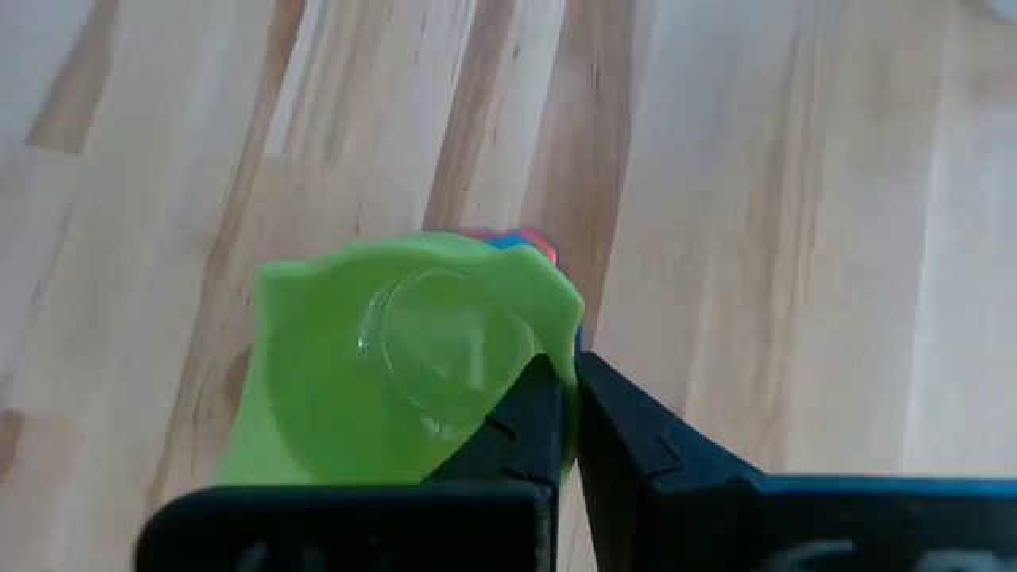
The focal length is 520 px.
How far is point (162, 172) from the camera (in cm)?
25.9
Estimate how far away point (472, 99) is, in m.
0.254
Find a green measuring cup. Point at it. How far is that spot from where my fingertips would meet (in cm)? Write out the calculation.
Where the fingertips would meet: at (568, 374), depth ≈ 10.9 cm
Green measuring cup: at (407, 323), depth ≈ 12.4 cm
Ahead = object depth − fingertip depth = 12.4 − 10.9 = 1.5 cm
Right of the fingertips ≈ -3.7 cm
Down from the fingertips ≈ -1.0 cm
Straight-line distance = √(ahead² + right² + down²) = √(1.5² + (-3.7)² + (-1.0)²) = 4.1 cm
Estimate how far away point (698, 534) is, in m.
0.047
